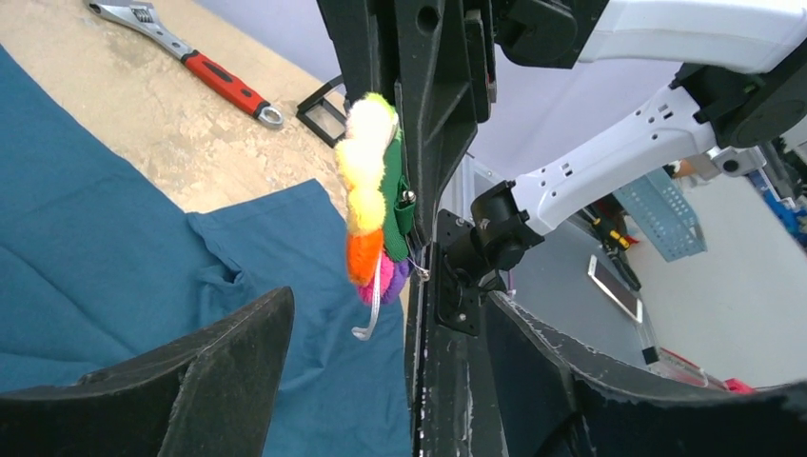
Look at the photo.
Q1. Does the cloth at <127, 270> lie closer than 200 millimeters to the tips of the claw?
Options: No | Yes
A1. No

